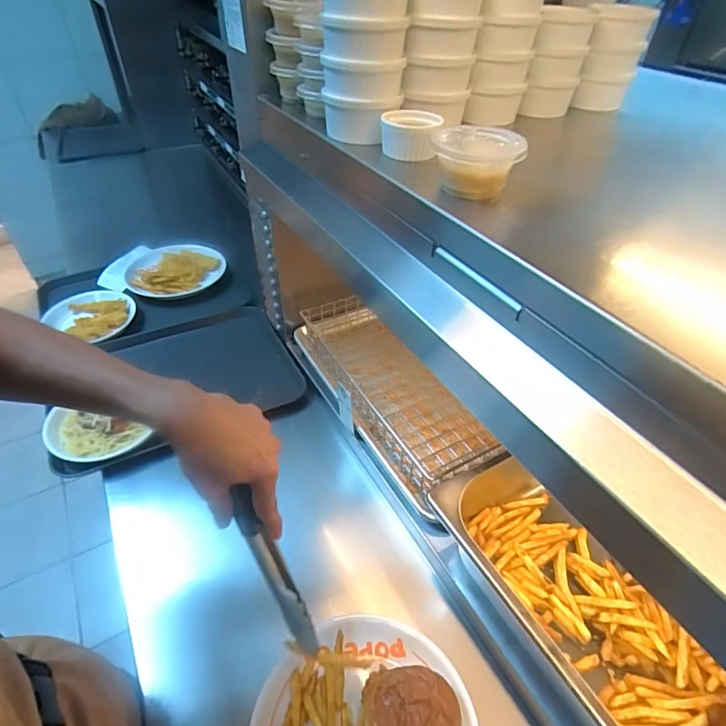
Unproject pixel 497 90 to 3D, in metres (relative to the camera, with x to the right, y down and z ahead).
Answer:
(0.150, -0.302, 0.516)

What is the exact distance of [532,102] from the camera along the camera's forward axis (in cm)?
54.4

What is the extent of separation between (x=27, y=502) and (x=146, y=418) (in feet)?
5.08

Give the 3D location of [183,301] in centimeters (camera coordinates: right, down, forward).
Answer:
(-38.4, -13.3, 99.8)

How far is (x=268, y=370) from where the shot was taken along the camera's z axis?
859 mm

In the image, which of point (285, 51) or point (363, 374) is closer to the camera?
point (285, 51)

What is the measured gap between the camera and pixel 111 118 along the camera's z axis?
1819 mm

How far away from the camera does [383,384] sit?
79.2cm

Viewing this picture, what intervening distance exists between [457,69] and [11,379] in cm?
49.5

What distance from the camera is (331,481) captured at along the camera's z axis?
831 mm

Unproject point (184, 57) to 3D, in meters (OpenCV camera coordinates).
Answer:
(-0.531, -0.910, 1.384)

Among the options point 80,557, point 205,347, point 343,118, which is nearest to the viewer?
point 343,118

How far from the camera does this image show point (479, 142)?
0.39 m

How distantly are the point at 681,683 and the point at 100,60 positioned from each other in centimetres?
233.3

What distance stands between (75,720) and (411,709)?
0.946 ft

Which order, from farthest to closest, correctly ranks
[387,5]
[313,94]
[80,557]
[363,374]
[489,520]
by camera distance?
[80,557]
[363,374]
[489,520]
[313,94]
[387,5]

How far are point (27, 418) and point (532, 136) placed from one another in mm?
1868

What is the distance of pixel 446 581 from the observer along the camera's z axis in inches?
23.58

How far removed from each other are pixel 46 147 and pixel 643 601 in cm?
216.5

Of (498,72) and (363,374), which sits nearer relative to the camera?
(498,72)

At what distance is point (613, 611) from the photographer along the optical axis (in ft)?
1.70

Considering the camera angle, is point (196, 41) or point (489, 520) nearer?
point (489, 520)

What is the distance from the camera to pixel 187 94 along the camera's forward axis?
1.47 metres
